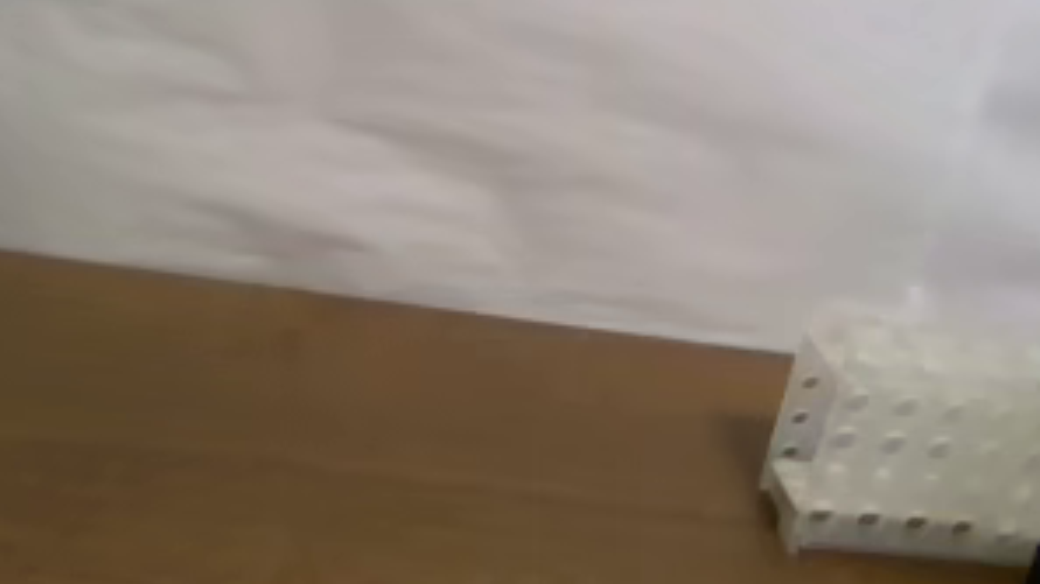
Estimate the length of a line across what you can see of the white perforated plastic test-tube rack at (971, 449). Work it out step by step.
Physical size ≈ 9.7 cm
Edge pixels: (979, 556), (1014, 346)
Size in the image = √((1014 − 979)² + (556 − 346)²) = 213 px
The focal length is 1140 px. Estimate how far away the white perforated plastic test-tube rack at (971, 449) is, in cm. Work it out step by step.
Depth = focal length × physical size / size in the image = 1140 × 9.7 / 213 = 51.9 cm
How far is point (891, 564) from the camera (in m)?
0.507
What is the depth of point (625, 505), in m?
0.521
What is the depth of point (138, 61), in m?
0.619
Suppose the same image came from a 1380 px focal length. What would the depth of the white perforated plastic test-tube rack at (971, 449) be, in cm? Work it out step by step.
Depth = focal length × physical size / size in the image = 1380 × 9.7 / 213 = 62.8 cm
